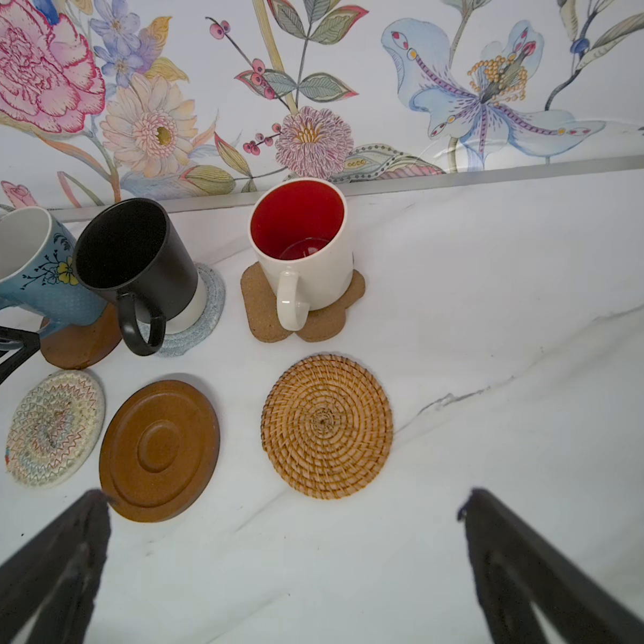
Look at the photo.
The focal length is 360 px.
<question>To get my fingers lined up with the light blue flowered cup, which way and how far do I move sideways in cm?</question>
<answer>Left: 21.0cm.</answer>
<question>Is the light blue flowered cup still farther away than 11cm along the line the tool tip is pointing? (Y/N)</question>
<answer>Y.</answer>
